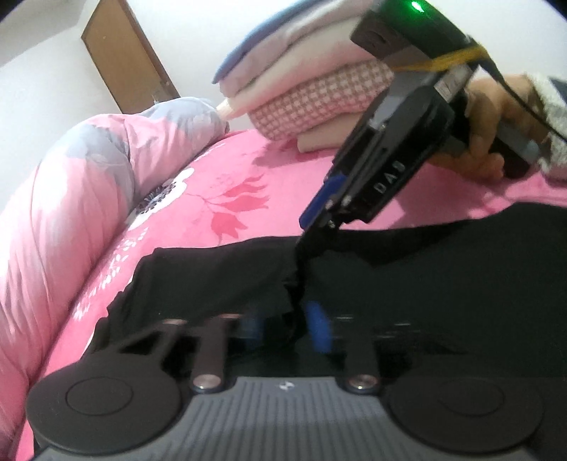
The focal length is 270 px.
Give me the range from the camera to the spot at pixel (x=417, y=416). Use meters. Roughly 0.043 meters.
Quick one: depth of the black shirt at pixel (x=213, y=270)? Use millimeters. Roughly 230 millimeters.
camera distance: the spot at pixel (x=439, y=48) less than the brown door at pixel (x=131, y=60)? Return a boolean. True
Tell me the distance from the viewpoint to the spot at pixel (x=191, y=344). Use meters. Roughly 0.084 meters.
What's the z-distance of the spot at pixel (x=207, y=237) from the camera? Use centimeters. Roughly 30.3 centimeters.
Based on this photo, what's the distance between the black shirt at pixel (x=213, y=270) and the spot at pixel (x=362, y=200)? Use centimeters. Roughly 14.9 centimeters.
